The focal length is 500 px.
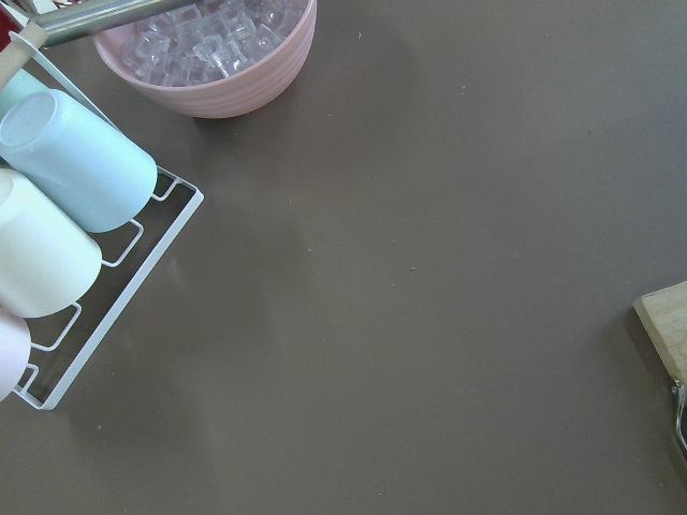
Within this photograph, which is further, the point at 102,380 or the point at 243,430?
the point at 102,380

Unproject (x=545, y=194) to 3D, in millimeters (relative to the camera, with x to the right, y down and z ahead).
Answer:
(170, -56, 422)

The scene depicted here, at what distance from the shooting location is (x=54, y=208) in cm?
34.6

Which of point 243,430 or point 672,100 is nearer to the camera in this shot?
point 243,430

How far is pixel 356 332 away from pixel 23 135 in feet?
0.90

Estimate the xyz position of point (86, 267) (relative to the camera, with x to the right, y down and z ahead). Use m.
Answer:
(-0.187, 0.005, 0.363)

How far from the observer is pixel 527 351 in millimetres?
382

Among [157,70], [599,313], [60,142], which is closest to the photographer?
[60,142]

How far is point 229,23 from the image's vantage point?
484mm

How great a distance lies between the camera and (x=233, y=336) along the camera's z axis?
0.42 metres

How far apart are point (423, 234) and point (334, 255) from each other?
7.8 centimetres

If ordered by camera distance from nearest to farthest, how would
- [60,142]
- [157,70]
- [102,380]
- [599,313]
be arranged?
1. [60,142]
2. [599,313]
3. [102,380]
4. [157,70]

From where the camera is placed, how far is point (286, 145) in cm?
47.3

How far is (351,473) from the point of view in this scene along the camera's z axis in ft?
1.22

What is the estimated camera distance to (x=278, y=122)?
483 millimetres

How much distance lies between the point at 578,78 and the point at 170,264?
406 millimetres

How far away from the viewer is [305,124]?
18.83 inches

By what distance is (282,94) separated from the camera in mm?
493

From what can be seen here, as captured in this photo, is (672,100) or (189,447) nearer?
(189,447)

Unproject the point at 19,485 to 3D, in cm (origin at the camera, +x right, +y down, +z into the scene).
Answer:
(-26.3, 18.3, 40.2)

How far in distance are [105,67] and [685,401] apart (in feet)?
2.02

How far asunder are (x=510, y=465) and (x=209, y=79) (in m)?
0.41

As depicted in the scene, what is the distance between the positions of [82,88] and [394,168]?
351mm
